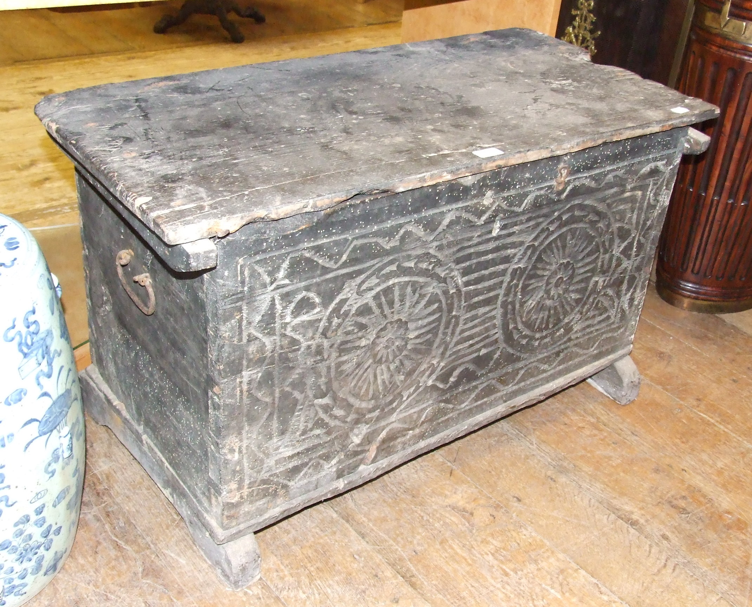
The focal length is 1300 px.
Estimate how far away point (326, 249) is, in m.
1.942
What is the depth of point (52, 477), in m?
2.031
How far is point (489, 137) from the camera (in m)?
2.077
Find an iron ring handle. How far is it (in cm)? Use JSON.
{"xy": [139, 279], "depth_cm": 202.1}
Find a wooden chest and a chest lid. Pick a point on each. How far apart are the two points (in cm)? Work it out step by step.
Wooden chest: pixel (357, 261), depth ≈ 198.7 cm
Chest lid: pixel (347, 124), depth ≈ 210.1 cm
Gap across the image ≈ 22.6 cm
Depth gap = 210.1 - 198.7 = 11.4 cm
Total distance = √(gap across the image² + depth gap²) = √(22.6² + 11.4²) = 25.3 cm
